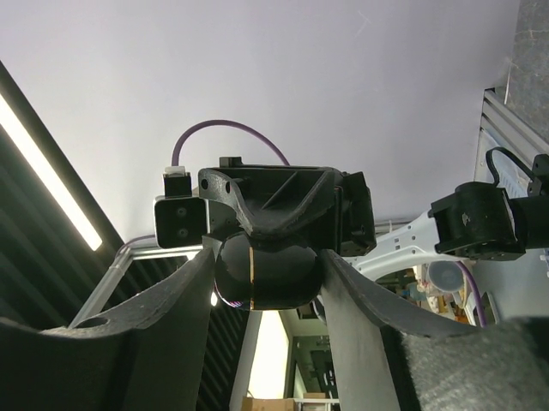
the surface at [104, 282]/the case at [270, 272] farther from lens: surface at [104, 282]
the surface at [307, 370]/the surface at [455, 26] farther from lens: surface at [307, 370]
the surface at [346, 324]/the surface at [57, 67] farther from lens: surface at [57, 67]
